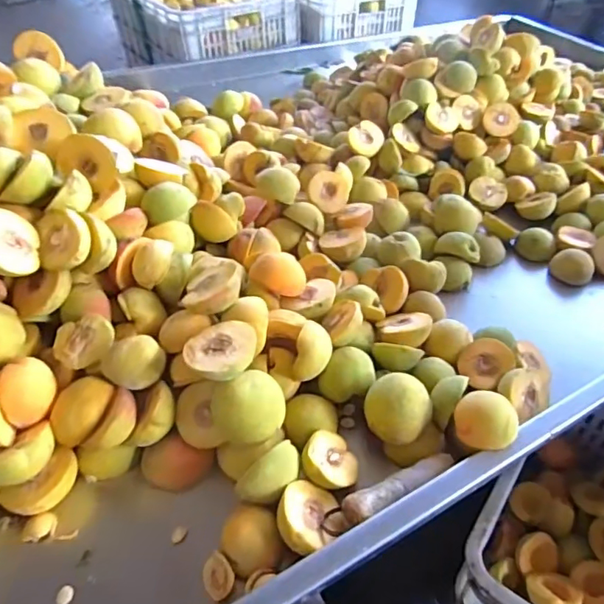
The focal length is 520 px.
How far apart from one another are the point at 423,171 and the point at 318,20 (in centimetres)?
69.4

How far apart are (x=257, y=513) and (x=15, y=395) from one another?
0.235 m

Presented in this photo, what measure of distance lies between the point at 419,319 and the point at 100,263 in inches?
13.82

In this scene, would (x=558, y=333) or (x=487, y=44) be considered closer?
(x=558, y=333)

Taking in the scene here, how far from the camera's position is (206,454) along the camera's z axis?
515mm

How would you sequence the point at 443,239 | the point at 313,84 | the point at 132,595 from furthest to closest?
the point at 313,84 → the point at 443,239 → the point at 132,595

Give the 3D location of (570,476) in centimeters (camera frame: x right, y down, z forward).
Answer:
(41.2, 26.7, 76.7)

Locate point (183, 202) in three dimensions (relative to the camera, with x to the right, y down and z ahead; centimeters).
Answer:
(-13.7, -11.7, 61.5)

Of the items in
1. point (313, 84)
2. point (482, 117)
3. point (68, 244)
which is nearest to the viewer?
point (68, 244)

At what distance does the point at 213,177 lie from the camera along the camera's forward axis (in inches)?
26.89

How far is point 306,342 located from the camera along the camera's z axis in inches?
20.18

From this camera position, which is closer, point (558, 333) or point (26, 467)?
point (26, 467)

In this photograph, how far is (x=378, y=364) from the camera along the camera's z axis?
57.4 cm

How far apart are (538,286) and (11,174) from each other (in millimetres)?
673

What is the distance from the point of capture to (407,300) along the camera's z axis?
650mm

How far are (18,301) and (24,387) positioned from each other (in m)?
0.101

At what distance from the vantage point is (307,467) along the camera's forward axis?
0.482 metres

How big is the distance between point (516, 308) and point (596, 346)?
0.396 feet

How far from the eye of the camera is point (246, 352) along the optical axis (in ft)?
1.569

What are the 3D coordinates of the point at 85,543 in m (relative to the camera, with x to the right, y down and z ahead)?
(-0.185, 0.208, 0.480)

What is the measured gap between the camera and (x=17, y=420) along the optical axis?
48.5 centimetres

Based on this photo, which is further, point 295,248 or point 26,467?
point 295,248

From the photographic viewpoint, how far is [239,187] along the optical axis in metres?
0.766
